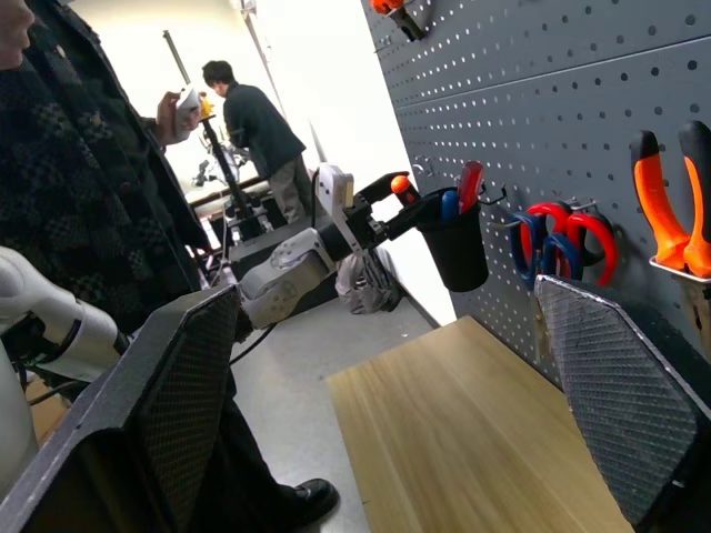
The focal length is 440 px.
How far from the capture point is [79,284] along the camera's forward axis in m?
0.653

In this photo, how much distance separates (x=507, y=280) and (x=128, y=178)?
607mm

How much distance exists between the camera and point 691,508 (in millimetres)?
65

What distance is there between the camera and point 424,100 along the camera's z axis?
61.5 centimetres

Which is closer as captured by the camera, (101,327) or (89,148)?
(101,327)

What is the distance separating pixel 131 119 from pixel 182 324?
0.847m

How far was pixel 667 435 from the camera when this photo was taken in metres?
0.063

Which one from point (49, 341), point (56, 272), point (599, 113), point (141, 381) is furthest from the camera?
point (56, 272)

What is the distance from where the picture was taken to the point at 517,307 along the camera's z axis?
603 mm

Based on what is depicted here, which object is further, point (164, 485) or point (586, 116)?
point (586, 116)

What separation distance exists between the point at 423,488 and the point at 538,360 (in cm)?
23.0

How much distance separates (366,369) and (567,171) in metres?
0.500

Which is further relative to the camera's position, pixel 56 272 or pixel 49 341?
pixel 56 272

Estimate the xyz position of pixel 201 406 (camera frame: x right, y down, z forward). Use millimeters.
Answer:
(-26, 25, 77)

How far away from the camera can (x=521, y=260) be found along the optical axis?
0.433 meters

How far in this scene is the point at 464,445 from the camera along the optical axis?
54.8 cm

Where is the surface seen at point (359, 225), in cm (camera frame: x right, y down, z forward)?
(1.0, -4.4, 48.0)

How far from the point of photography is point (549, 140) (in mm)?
393

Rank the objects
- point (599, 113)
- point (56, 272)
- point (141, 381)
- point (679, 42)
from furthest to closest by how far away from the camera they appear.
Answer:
point (56, 272) > point (599, 113) > point (679, 42) > point (141, 381)

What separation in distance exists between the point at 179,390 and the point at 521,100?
424mm

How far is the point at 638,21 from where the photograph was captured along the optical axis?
27.3 cm

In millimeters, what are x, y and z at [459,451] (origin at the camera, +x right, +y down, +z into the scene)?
(135, 229, 541)

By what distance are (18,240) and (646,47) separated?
735 millimetres
